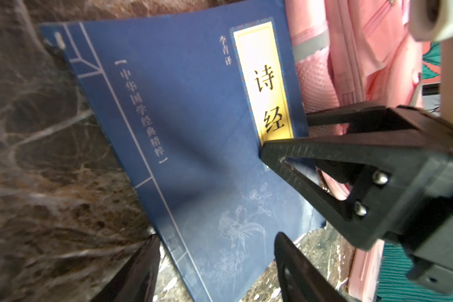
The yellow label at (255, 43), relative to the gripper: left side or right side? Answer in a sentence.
Relative to the gripper, the yellow label is on the right.

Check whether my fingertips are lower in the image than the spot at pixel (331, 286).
No.

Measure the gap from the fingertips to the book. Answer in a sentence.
The book is located 3.3 in from the end effector's fingertips.

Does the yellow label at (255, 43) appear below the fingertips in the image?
No.

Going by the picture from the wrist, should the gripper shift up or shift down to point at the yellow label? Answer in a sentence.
In the camera picture, the jaws need to travel toward the yellow label by going up.

